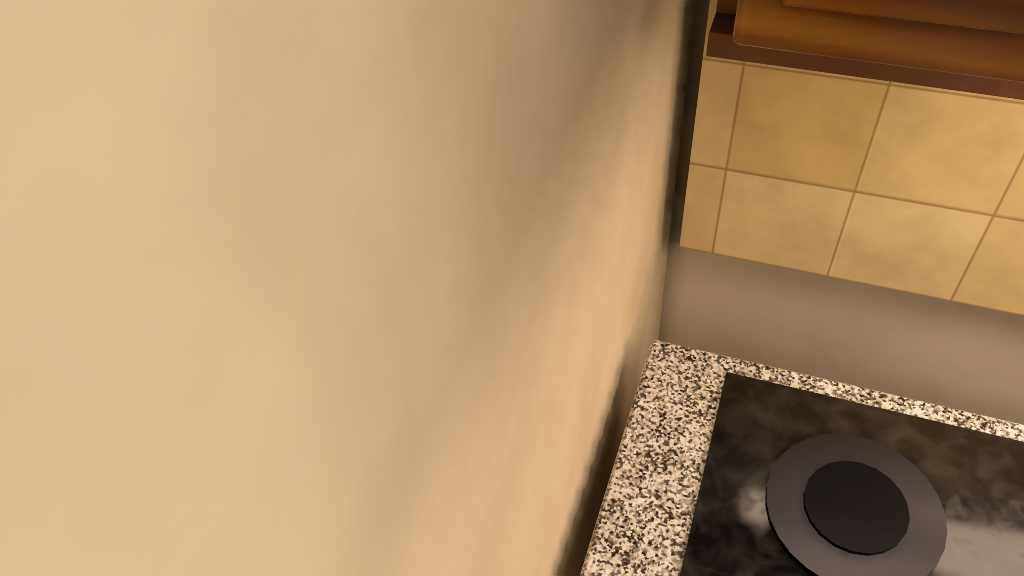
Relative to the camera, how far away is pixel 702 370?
1.369m

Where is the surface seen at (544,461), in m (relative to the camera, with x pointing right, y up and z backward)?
(0.037, -0.196, -0.951)

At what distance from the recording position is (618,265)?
1.160m

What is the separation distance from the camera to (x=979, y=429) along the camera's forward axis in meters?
1.266

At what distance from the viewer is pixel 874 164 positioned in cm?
127.5

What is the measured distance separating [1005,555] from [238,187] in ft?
3.921

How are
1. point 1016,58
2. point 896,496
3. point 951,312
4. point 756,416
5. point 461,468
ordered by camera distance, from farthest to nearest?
1. point 951,312
2. point 756,416
3. point 896,496
4. point 1016,58
5. point 461,468

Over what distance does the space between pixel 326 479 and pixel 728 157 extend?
1.084m

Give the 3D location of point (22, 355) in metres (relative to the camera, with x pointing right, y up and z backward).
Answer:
(-0.129, -0.018, -0.221)

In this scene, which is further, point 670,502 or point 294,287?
point 670,502

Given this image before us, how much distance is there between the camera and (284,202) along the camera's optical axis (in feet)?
1.068

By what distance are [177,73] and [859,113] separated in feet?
3.794

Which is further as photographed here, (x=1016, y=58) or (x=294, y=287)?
(x=1016, y=58)

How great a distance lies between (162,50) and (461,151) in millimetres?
259

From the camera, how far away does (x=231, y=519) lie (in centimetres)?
33.8

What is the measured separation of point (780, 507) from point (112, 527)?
1.068 m

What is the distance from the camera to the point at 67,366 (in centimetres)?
23.7

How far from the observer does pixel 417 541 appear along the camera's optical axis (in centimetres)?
57.3

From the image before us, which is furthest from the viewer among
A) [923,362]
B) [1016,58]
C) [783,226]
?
[923,362]

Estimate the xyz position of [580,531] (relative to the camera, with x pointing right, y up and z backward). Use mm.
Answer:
(113, -400, -1382)

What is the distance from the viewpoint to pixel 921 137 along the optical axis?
3.988ft

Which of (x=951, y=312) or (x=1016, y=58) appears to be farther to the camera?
(x=951, y=312)

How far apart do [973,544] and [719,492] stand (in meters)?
0.339
